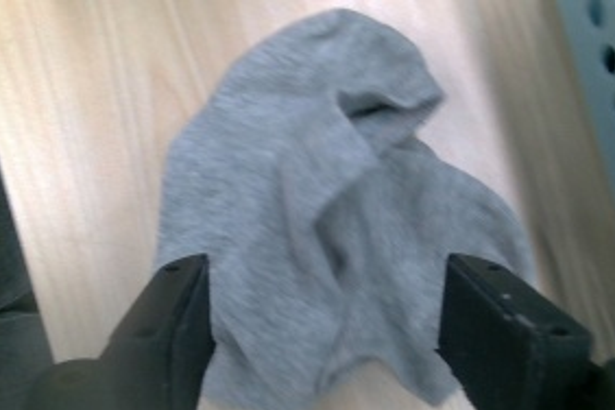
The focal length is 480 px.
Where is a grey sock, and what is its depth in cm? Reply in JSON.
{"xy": [326, 210], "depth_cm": 14.7}
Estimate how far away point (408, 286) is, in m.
0.14
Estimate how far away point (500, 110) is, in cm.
16.5
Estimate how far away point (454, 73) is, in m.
0.17
